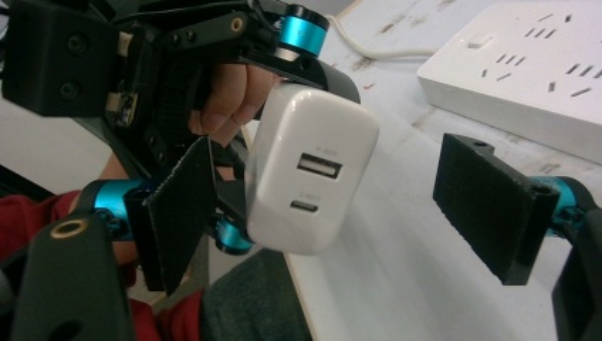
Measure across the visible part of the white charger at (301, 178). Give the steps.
Actual span ≈ 5.8 cm
Edges: (279, 248), (330, 93)
Apparent span = √((330 − 279)² + (248 − 93)²) = 163 px
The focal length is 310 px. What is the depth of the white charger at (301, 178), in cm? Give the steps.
Distance from the camera = focal length × actual span / apparent span = 310 × 5.8 / 163 = 11.0 cm
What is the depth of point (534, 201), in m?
0.070
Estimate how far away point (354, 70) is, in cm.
36.7
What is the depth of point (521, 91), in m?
0.175
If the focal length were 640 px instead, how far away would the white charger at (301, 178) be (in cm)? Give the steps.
Distance from the camera = focal length × actual span / apparent span = 640 × 5.8 / 163 = 22.8 cm
